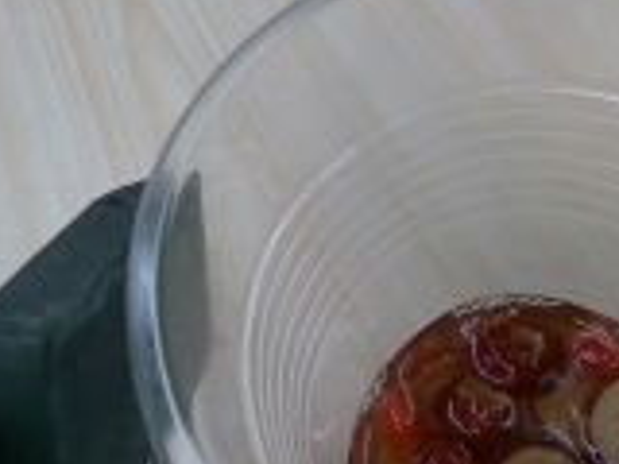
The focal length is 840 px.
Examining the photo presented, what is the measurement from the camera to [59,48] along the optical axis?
22.2cm

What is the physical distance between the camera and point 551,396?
0.104 metres

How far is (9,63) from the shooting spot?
0.727ft

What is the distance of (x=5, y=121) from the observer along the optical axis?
8.30 inches

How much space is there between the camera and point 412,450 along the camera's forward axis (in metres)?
0.101

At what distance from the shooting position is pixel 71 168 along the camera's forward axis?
7.86 inches

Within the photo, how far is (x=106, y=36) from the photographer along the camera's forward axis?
22.1 cm

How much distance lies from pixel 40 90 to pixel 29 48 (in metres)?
0.016

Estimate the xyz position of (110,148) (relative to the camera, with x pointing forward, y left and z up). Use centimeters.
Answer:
(20.1, 4.5, 2.0)

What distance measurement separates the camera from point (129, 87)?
211 millimetres

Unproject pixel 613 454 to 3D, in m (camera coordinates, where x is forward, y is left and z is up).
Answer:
(0.096, -0.035, -0.026)

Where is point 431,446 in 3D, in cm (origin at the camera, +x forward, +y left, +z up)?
(10.1, -1.5, -2.5)

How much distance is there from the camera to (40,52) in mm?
222

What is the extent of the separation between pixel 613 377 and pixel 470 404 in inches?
0.75
